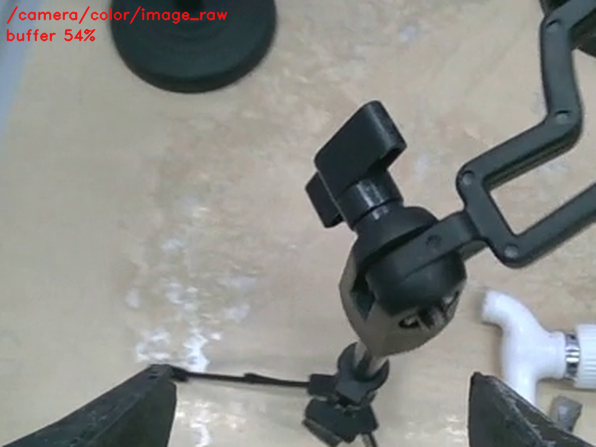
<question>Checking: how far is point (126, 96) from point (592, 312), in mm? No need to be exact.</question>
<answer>Around 327 mm.</answer>
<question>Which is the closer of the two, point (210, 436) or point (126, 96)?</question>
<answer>Point (210, 436).</answer>
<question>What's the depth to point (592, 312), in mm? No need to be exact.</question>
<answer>Around 406 mm.</answer>
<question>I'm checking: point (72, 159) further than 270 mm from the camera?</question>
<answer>Yes.</answer>
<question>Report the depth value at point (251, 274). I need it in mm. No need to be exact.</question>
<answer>Around 420 mm.</answer>
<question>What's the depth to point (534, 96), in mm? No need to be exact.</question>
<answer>Around 454 mm.</answer>
